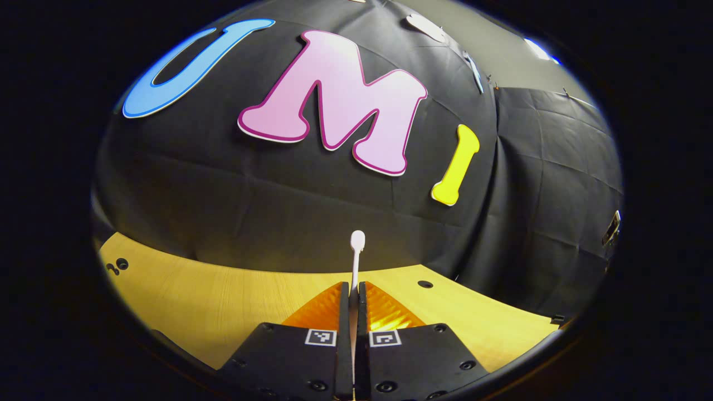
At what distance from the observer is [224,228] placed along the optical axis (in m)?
0.26

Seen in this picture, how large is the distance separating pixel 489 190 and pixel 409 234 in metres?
0.56

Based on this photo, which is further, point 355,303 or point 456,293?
point 456,293

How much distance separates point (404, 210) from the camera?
1.411 ft

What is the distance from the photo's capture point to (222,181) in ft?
0.74

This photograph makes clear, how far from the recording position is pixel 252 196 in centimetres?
26.1

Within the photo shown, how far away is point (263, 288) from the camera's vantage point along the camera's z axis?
0.28 meters

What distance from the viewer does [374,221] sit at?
1.305 feet

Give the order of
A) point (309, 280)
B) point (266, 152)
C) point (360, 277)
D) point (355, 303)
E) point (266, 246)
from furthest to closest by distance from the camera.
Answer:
point (360, 277), point (309, 280), point (266, 246), point (266, 152), point (355, 303)

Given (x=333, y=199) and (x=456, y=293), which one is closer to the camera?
(x=333, y=199)

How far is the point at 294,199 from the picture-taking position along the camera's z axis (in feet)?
0.98

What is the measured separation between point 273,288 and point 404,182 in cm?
38.7

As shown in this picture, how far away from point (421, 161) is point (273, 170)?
0.33 m

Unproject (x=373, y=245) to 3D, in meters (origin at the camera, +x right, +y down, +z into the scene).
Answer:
(0.042, 0.112, 0.429)

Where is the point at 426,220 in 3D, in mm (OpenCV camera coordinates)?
(202, 49, 487)

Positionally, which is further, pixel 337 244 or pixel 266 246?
pixel 337 244

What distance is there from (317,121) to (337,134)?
0.146ft

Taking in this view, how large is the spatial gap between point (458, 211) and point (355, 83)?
559 mm

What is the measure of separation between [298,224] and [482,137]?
744mm

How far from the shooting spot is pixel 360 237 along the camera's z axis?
159 millimetres

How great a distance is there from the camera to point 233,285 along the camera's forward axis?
25.1 cm

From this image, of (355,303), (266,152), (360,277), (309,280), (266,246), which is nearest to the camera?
(355,303)

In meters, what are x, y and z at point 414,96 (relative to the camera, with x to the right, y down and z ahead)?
(0.136, -0.291, 0.332)
